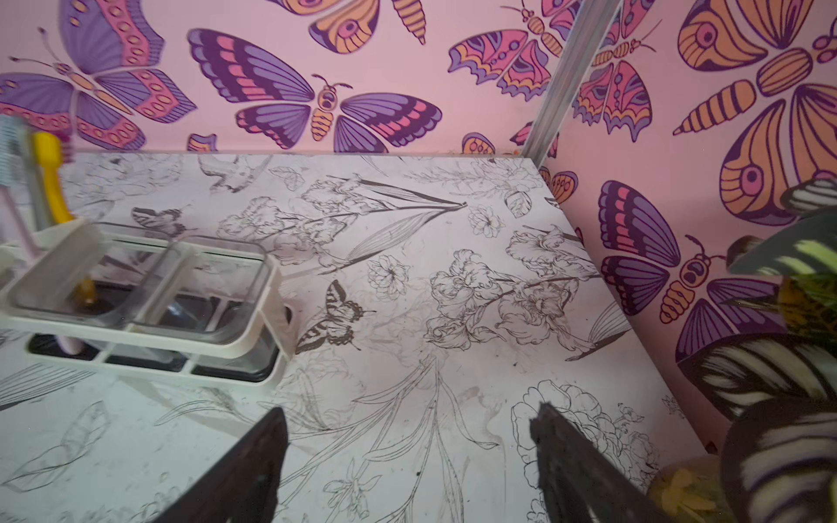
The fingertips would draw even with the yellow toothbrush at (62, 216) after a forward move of 6.1 inches.
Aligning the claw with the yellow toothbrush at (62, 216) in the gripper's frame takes 10.9 inches left and 0.4 inches up.
